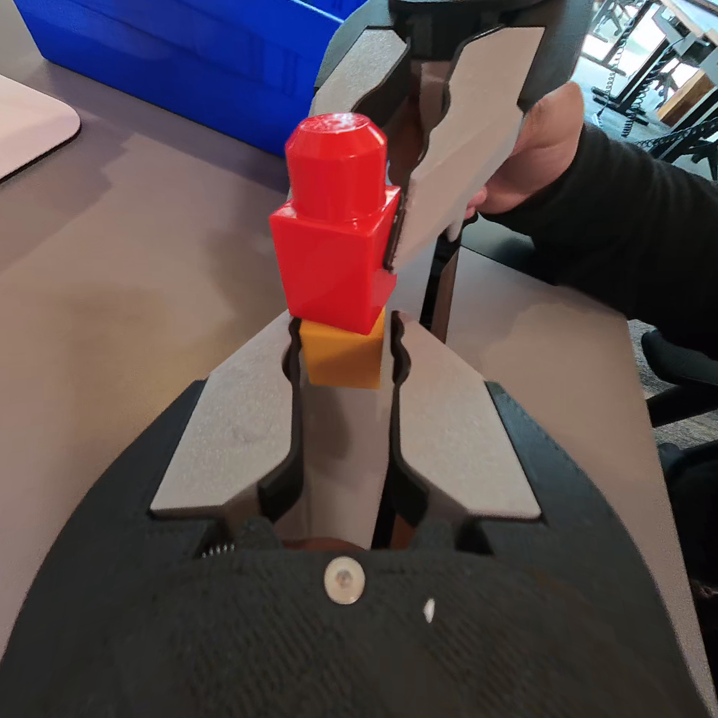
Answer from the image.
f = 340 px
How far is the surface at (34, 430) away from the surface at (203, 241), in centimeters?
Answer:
about 13.3 cm
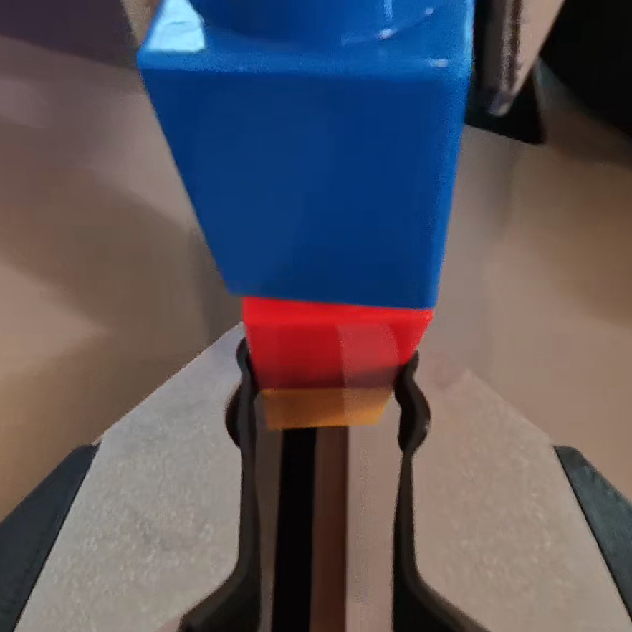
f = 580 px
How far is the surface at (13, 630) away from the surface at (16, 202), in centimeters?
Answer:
about 14.2 cm
